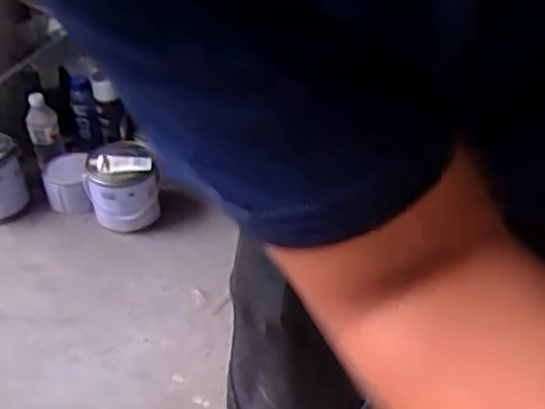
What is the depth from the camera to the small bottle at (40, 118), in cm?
156.6
